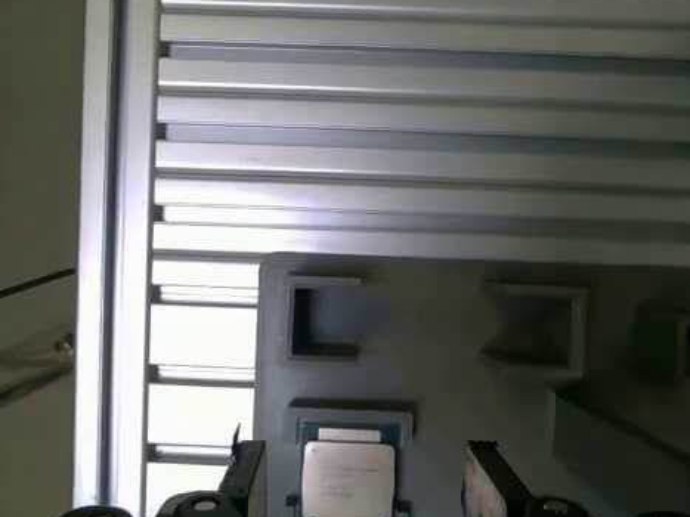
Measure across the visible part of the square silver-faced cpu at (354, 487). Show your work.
True size ≈ 4.2 cm
Endpoints: (302, 487), (393, 487)
Size in pixels = 393 − 302 = 91 px
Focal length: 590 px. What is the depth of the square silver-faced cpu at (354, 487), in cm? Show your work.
Depth = focal length × true size ÷ size in pixels = 590 × 4.2 ÷ 91 = 27.2 cm
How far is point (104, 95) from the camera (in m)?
0.282
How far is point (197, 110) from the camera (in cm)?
28.5
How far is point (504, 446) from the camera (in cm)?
28.1
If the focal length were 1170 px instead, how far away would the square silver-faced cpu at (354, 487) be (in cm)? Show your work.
Depth = focal length × true size ÷ size in pixels = 1170 × 4.2 ÷ 91 = 54.0 cm
